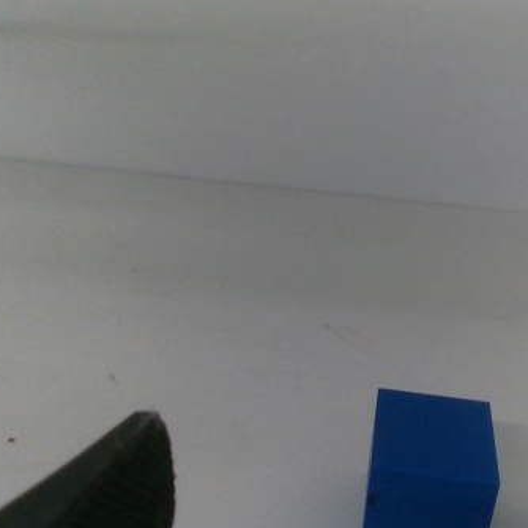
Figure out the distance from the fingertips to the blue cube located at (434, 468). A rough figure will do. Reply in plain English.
15 centimeters away.
